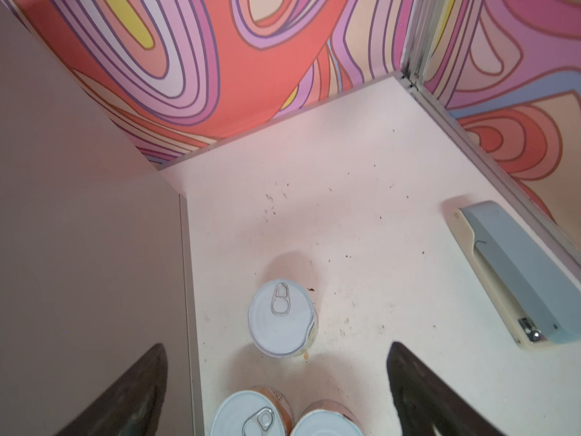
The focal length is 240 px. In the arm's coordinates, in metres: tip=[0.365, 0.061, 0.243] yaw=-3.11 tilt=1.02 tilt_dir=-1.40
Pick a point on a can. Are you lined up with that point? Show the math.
Can: pixel (283, 321)
Spot straight below the gripper: (316, 366)
Error right in the image ≈ -0.028 m
Error up in the image ≈ 0.039 m
Image right, in the arm's axes = (cos(yaw), sin(yaw)) = (cos(-3.11), sin(-3.11)) = (-1.000, -0.032)
Image up, in the arm's axes = (-sin(yaw), cos(yaw)) = (0.032, -1.000)
Move = error right * image right + error up * image up = -0.028 * (-1.000, -0.032) + 0.039 * (0.032, -1.000) = (0.029, -0.038) m
Target = tip + move = (0.365, 0.061) + (0.029, -0.038) = (0.394, 0.023) m
Length of the move = sqrt(0.029^2 + (-0.038)^2) = 0.048 m
Lined up (within 0.02 m)? 0.048 >= 0.02, so no
